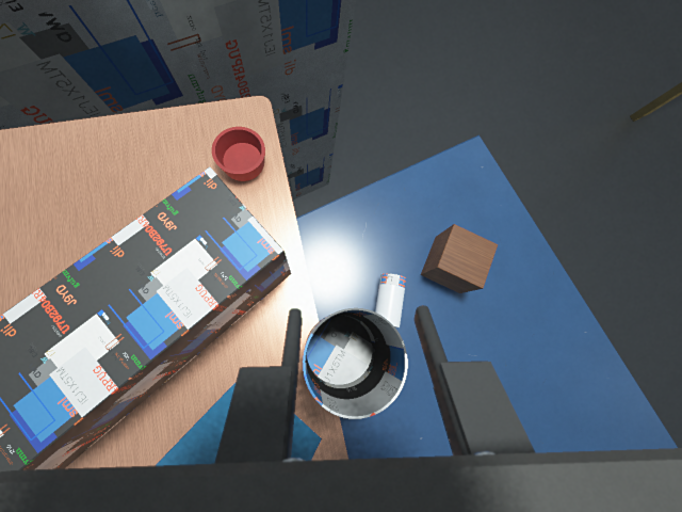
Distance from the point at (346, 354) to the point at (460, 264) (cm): 14 centimetres
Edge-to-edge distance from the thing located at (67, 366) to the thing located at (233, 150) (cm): 3 centimetres
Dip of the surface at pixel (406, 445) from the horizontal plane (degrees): 0 deg
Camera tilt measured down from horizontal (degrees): 76 deg
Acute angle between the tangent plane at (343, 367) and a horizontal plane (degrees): 0 deg
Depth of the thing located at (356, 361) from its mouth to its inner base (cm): 11 centimetres
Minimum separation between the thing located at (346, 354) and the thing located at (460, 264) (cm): 8 centimetres
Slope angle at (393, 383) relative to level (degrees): 90 deg
